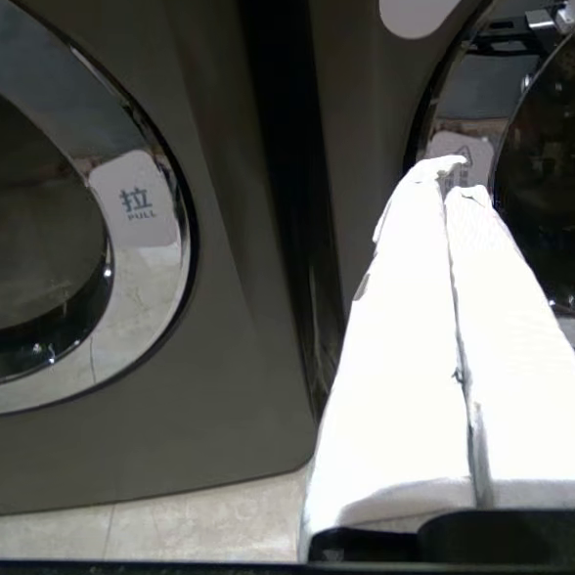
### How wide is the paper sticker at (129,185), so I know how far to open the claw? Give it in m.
About 0.06 m.

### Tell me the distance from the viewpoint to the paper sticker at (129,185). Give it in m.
About 0.52 m.

